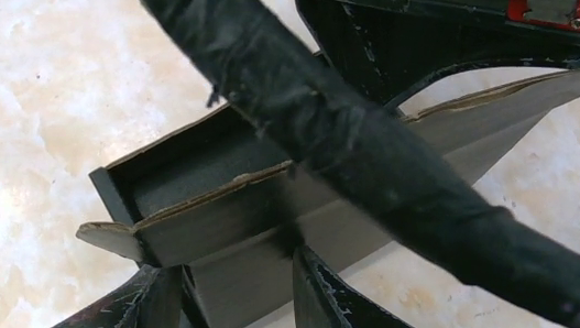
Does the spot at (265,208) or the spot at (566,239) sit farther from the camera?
the spot at (566,239)
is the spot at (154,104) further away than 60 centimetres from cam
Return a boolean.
false
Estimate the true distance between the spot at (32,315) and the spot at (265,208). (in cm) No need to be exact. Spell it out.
fourteen centimetres
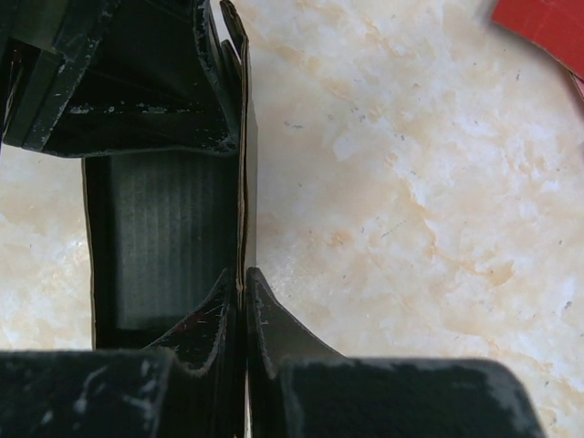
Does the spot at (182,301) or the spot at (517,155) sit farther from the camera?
the spot at (517,155)
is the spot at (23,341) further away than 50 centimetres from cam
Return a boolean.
false
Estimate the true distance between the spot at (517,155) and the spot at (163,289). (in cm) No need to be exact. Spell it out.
twenty-four centimetres
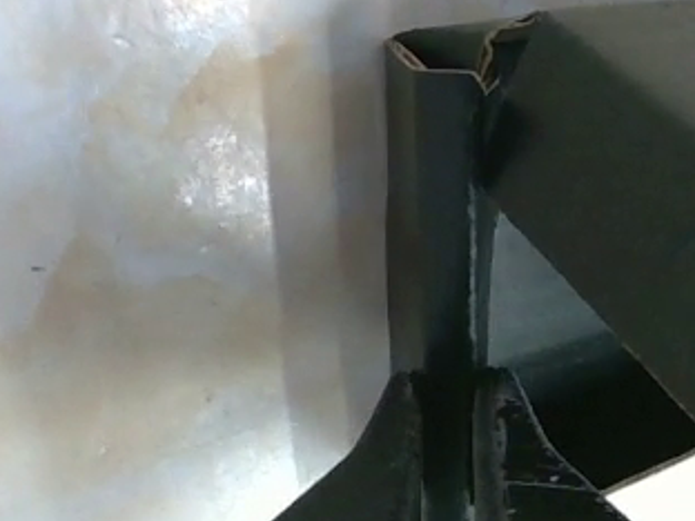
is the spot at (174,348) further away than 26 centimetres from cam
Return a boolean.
false
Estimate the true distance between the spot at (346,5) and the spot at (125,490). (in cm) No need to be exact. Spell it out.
eight centimetres
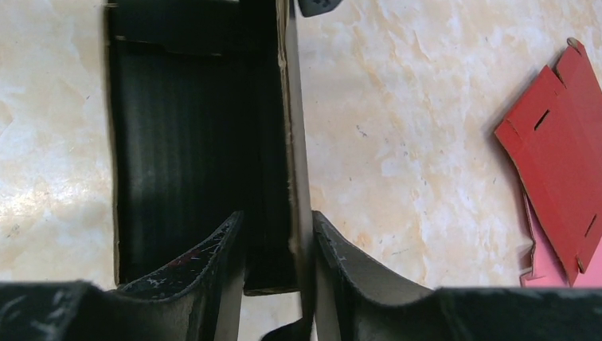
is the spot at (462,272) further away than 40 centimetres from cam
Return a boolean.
false
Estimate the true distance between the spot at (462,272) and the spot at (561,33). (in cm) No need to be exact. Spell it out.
thirty-one centimetres
